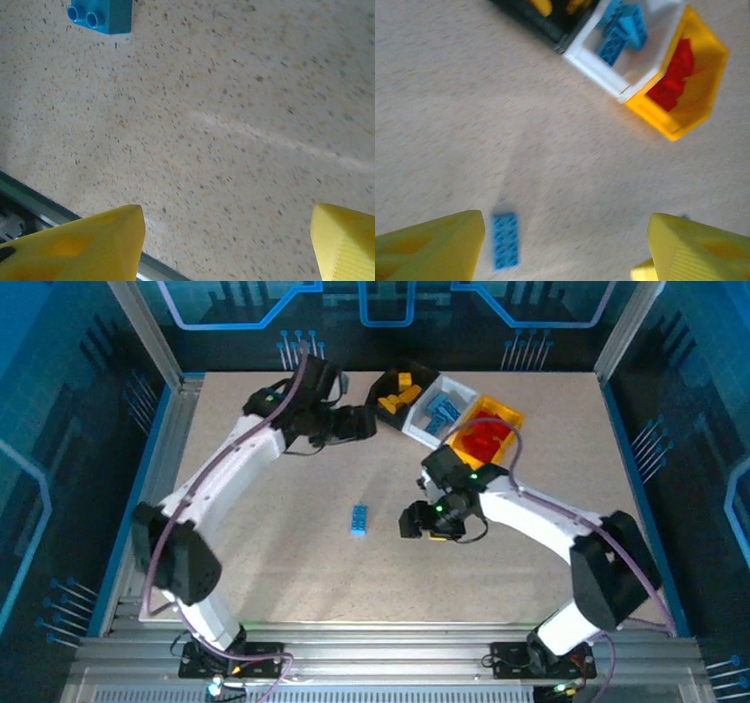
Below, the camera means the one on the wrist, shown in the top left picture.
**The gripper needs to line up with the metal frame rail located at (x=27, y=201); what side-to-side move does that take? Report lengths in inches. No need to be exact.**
Left: 9 inches

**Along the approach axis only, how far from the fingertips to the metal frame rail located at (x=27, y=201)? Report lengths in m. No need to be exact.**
0.18 metres

